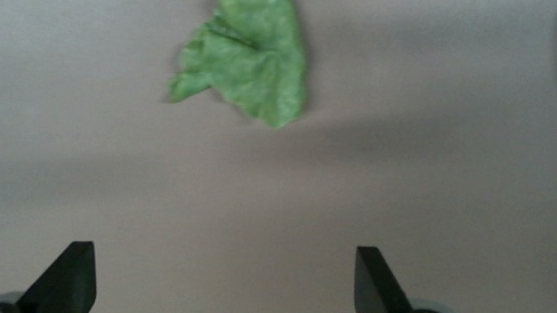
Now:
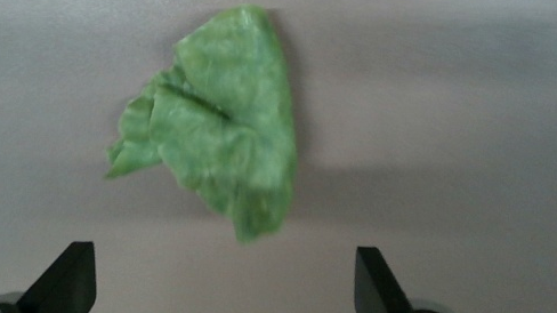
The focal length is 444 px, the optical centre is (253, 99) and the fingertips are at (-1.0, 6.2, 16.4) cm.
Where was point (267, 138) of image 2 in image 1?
[287, 55]
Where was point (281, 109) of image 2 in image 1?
[294, 35]
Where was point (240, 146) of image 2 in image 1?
[267, 65]
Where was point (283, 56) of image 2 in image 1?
[293, 2]
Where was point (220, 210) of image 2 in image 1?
[255, 115]
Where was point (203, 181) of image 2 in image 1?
[242, 93]
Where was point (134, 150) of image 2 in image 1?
[189, 79]
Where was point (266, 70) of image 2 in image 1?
[282, 10]
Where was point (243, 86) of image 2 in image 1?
[267, 23]
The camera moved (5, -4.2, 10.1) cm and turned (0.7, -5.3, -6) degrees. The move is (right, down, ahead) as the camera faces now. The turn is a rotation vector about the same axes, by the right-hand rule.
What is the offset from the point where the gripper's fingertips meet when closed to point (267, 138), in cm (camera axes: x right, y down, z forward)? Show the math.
Same point in image 1: (287, 55)
Lens distortion: small
Without the rotation = (287, 55) rotated by (-0.7, 5.3, 6) degrees = (333, 66)
Shift in y = 66 - 138 = -72 px
Pixels from centre = 66 - 99 = -33 px
Depth = (focal length * move down - pixels from centre * move ahead) / shift = (444 * (-4.2) - (-33) * 10.1) / (-72) = (-1864.8 - (-333.3)) / (-72) = -1531.5 / (-72) = 21.3 cm
Right of the camera = (x - centre x) * depth / focal length = (267 - 253) * 21.3 / 444 = 0.7 cm
Down from the camera = (y - centre y) * depth / focal length = (138 - 99) * 21.3 / 444 = 1.9 cm
Offset = (right, down, depth) - fingertips = (0.7, 1.9, 21.3) - (-1.0, 6.2, 16.4) = (1.7, -4.3, 4.9) cm
Is that point where the fingertips would close? no
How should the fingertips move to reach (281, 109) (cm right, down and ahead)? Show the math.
Same point in image 1: (294, 35)
Lens distortion: small
Without the rotation = (294, 35) rotated by (-0.7, 5.3, 6) degrees = (342, 47)
Shift in y = 47 - 109 = -62 px
Pixels from centre = 47 - 99 = -52 px
Depth = (focal length * move down - pixels from centre * move ahead) / shift = (444 * (-4.2) - (-52) * 10.1) / (-62) = (-1864.8 - (-525.2)) / (-62) = -1339.6 / (-62) = 21.6 cm
Right of the camera = (x - centre x) * depth / focal length = (281 - 253) * 21.6 / 444 = 1.4 cm
Down from the camera = (y - centre y) * depth / focal length = (109 - 99) * 21.6 / 444 = 0.5 cm
Offset = (right, down, depth) - fingertips = (1.4, 0.5, 21.6) - (-1.0, 6.2, 16.4) = (2.4, -5.7, 5.2) cm
Is that point where the fingertips would close? no
